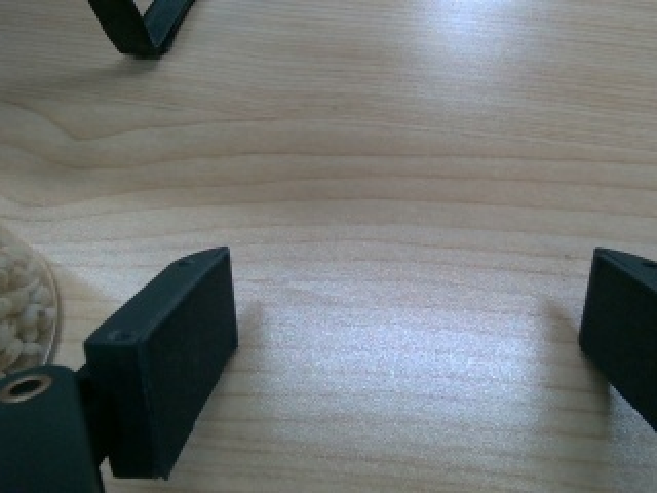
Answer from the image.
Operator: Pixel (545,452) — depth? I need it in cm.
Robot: ~8.7cm.
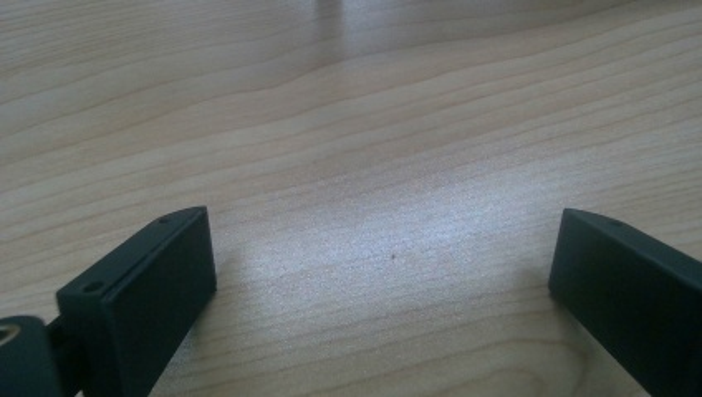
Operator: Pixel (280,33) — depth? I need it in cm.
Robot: ~14.3cm.
